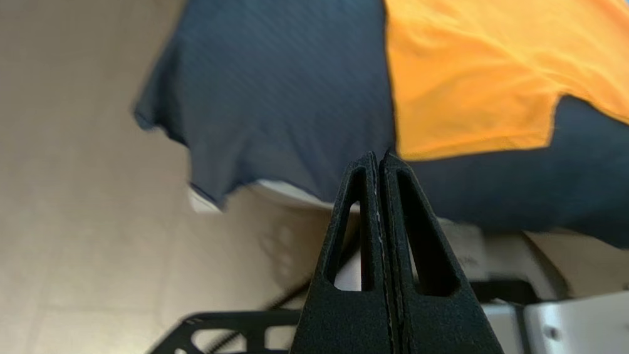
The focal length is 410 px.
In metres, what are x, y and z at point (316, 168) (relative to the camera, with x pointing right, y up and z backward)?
(0.003, 0.009, -0.446)

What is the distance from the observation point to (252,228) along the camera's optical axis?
2.740 feet

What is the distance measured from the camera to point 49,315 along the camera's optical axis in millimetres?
738

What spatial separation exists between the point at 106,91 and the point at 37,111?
0.437 ft

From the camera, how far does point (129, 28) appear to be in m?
0.951

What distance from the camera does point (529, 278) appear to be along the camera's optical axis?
0.665m

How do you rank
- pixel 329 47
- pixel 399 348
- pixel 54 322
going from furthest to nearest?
pixel 54 322 → pixel 329 47 → pixel 399 348

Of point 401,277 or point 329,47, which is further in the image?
point 329,47

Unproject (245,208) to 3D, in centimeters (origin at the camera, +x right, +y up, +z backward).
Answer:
(-14.1, -6.6, -84.8)

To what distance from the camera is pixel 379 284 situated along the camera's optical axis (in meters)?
0.082

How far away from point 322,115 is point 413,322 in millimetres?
330

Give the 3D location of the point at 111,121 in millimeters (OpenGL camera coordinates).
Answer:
(-420, 114, -875)

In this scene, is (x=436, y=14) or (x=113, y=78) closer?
(x=436, y=14)

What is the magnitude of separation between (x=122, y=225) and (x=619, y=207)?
822mm

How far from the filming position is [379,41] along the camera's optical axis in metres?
0.373

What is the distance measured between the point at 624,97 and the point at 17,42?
108.8 cm

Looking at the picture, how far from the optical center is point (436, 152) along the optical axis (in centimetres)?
42.2

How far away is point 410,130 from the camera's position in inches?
15.79

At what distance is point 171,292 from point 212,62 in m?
0.544

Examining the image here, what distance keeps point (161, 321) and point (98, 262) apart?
0.162m

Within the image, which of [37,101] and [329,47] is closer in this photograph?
[329,47]

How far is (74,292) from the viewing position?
2.478ft

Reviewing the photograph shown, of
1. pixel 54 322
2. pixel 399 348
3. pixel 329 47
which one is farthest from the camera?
pixel 54 322
